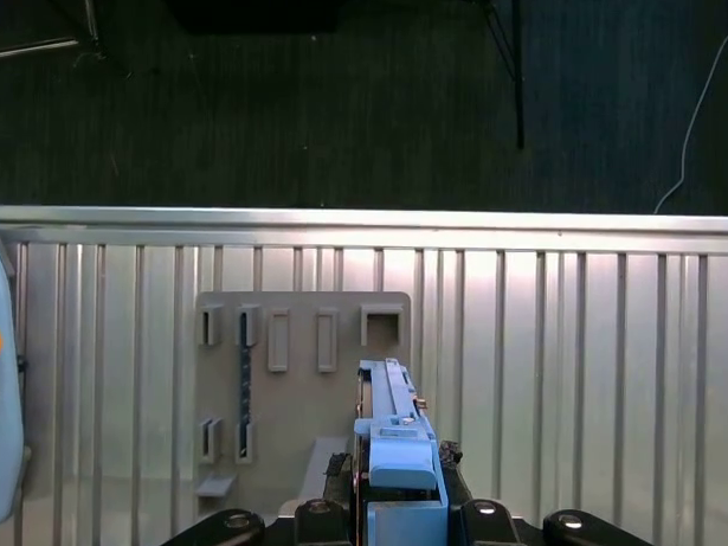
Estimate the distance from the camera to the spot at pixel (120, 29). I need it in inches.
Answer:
51.0 in
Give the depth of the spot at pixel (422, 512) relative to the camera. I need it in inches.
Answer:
4.7 in
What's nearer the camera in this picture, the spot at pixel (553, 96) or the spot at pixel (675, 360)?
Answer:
the spot at pixel (675, 360)
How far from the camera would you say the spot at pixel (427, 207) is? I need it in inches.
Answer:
50.5 in
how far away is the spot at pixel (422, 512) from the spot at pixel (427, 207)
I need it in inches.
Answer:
47.1 in
